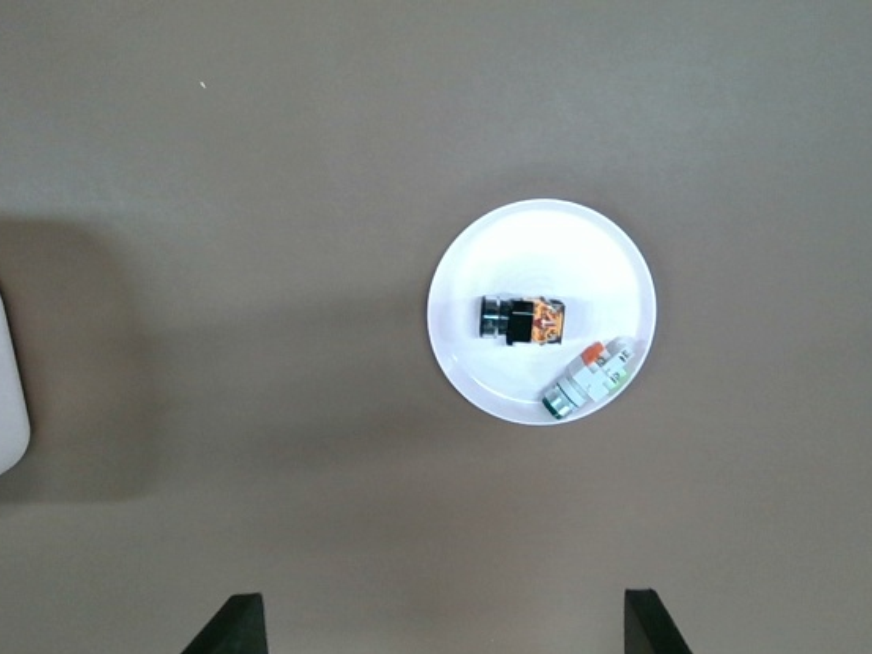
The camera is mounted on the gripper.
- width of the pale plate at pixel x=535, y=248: 0.185 metres
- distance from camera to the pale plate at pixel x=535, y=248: 0.493 metres
